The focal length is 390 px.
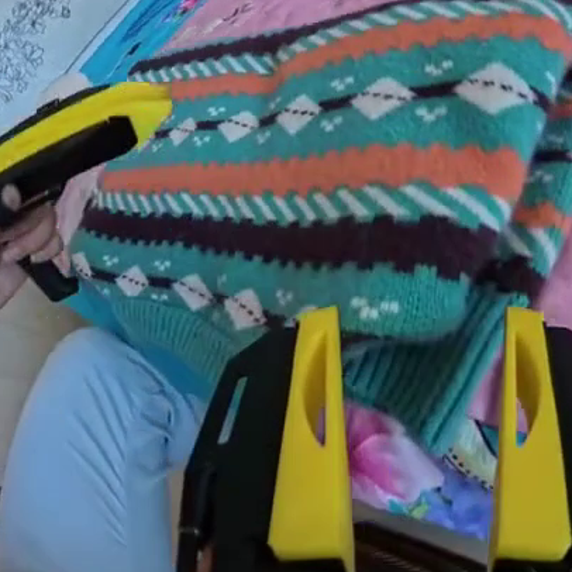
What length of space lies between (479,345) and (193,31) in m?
0.839

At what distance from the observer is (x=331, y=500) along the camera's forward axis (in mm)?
65

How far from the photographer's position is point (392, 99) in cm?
24.6

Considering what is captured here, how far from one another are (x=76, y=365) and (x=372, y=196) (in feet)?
1.427

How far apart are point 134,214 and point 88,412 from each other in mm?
229

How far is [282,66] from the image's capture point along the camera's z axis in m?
0.352

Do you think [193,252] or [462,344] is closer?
[462,344]

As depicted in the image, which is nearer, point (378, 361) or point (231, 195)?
point (378, 361)

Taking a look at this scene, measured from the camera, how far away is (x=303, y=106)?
1.020 ft

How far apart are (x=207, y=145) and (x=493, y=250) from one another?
0.296m

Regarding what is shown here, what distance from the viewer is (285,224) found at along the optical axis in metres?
0.298

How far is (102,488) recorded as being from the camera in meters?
0.396

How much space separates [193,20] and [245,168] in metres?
0.684

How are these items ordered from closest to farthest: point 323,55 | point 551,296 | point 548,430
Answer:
point 548,430 < point 551,296 < point 323,55

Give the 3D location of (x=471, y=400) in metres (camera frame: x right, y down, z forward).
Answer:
(0.108, 0.069, 0.211)

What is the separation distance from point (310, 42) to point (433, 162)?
19.8cm

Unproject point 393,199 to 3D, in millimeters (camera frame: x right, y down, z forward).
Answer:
(61, -52, 224)

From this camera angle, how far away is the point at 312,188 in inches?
11.20

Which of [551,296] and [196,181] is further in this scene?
[196,181]

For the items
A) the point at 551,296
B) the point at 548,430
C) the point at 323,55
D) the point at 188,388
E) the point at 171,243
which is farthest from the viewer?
the point at 188,388

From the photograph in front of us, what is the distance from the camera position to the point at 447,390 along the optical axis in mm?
198

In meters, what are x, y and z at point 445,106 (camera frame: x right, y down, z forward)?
(0.091, -0.113, 0.215)

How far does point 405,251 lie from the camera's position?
20.9 cm
